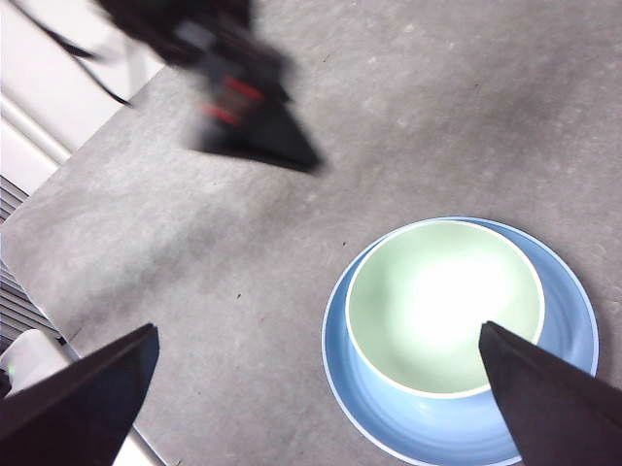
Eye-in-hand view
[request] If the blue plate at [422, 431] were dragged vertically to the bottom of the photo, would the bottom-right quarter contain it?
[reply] yes
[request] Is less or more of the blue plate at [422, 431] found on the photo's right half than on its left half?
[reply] more
